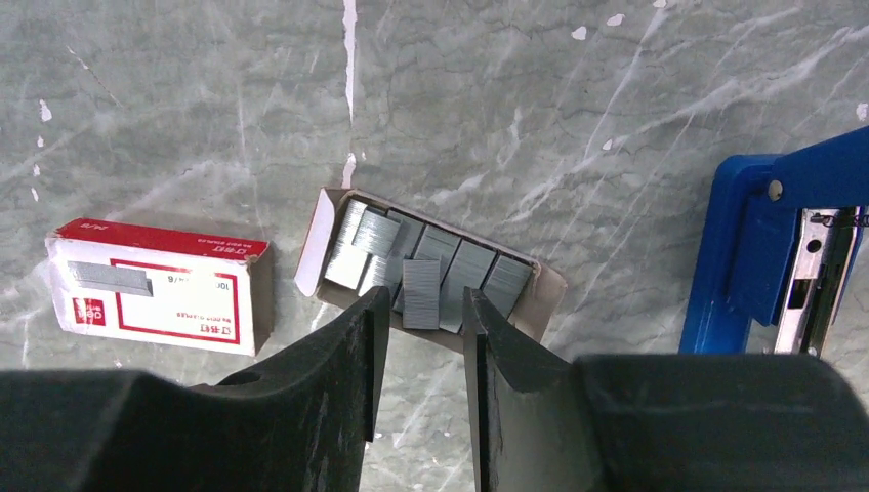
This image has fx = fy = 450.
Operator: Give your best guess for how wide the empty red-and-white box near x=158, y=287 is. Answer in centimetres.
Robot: About 4.0 cm across.
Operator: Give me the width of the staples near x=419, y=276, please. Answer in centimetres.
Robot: I'd estimate 1.3 cm.
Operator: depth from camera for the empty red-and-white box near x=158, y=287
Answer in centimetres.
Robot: Approximately 14.9 cm.
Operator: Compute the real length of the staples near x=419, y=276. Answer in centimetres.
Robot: Somewhere around 2.5 cm.
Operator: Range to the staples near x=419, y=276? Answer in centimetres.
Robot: I'd estimate 15.4 cm.
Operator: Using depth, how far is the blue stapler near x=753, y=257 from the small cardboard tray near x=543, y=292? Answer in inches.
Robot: Estimated: 2.6 in.
